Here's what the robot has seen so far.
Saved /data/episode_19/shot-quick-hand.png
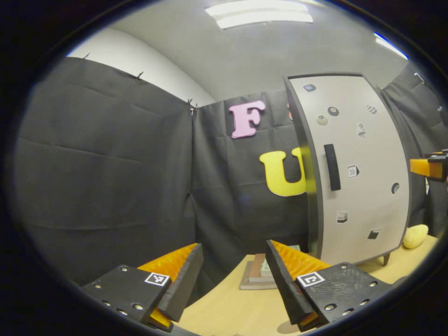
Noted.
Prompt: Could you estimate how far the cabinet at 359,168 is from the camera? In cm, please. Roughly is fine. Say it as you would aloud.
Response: thirty-four centimetres

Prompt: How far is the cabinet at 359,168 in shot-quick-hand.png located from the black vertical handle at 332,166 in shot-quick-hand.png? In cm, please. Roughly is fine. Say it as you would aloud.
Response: eleven centimetres

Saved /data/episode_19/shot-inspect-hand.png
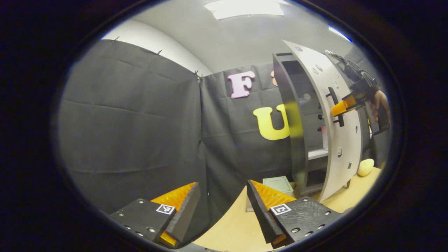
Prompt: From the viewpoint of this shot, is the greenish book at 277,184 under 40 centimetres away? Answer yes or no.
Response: no

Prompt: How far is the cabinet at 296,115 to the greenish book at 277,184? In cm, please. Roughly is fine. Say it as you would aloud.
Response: fifty-three centimetres

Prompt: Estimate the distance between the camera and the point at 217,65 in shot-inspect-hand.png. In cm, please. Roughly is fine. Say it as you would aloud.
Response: two hundred sixty-eight centimetres

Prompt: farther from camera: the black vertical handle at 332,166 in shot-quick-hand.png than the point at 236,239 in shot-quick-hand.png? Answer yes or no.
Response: no

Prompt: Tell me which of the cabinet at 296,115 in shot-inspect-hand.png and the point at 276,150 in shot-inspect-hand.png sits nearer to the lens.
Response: the cabinet at 296,115 in shot-inspect-hand.png

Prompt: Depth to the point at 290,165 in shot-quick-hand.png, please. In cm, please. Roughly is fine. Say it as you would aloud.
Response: ninety-two centimetres

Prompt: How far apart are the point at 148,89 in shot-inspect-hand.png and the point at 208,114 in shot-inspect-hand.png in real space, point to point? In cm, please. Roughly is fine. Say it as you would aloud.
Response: sixty-eight centimetres

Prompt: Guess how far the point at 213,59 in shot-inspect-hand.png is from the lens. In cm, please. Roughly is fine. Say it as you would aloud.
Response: two hundred forty-three centimetres

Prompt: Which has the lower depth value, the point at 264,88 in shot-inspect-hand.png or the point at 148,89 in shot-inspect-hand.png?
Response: the point at 148,89 in shot-inspect-hand.png

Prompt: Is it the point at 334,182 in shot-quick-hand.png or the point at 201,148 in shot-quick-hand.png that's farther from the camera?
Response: the point at 201,148 in shot-quick-hand.png

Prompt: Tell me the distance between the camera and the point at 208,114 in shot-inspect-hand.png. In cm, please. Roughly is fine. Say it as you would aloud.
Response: one hundred eighteen centimetres

